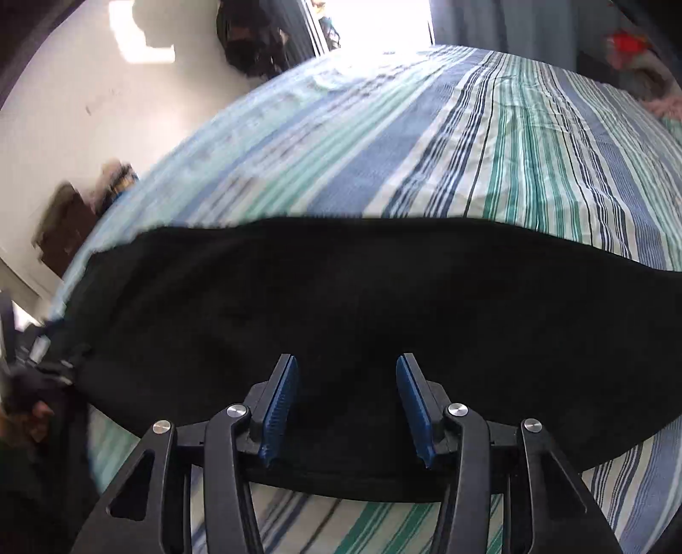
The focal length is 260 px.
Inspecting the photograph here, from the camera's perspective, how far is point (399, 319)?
0.483ft

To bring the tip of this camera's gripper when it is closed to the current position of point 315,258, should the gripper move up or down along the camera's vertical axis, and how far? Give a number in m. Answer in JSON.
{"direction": "up", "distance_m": 0.061}

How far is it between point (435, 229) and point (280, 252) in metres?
0.116

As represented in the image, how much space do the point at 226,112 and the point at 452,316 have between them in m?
0.976

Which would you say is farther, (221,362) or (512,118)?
(512,118)

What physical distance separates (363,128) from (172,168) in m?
0.470

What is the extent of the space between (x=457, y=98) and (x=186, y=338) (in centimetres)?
53.8

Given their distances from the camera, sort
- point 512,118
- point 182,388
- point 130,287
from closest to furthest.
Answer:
point 182,388 → point 130,287 → point 512,118

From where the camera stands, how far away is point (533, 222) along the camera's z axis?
0.590 ft

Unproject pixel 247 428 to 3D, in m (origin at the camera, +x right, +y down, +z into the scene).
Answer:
(-0.029, 0.041, 0.068)

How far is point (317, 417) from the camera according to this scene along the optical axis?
12.7 centimetres

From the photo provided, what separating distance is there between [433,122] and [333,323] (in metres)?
0.326

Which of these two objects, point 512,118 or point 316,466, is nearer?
point 316,466

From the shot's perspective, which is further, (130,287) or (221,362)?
(130,287)

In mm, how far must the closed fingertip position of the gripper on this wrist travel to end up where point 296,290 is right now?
66

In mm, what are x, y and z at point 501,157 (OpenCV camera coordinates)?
(180, -155, 234)

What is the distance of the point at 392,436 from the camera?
11.5cm

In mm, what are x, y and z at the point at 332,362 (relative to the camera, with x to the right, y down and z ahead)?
(-6, 38, 142)

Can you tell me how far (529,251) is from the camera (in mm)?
146

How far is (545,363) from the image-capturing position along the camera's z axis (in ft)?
0.356

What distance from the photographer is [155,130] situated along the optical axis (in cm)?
129.5

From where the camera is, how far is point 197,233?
238 mm

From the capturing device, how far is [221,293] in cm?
18.7

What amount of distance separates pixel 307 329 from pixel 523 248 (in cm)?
15.3

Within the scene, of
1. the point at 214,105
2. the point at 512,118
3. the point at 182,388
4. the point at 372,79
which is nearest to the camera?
the point at 182,388

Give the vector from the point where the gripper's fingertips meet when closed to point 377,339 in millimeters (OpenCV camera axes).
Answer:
(17, -10, 15)

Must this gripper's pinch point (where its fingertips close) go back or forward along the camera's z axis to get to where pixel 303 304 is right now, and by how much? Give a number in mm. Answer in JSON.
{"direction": "forward", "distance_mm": 36}
